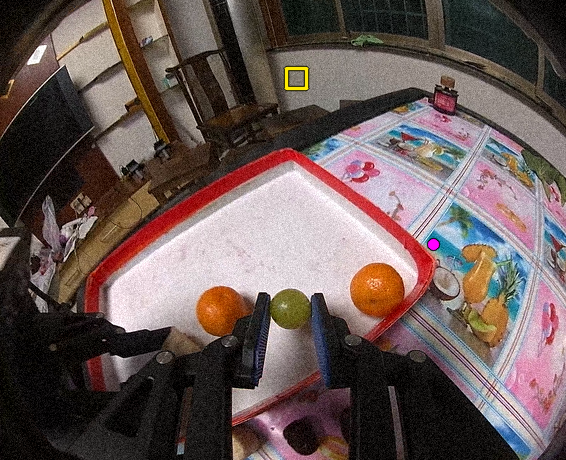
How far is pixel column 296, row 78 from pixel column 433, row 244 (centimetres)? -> ~183.5 centimeters
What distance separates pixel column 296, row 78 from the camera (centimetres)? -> ~140.7 centimeters
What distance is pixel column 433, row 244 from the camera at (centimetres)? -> ~16.7 centimeters
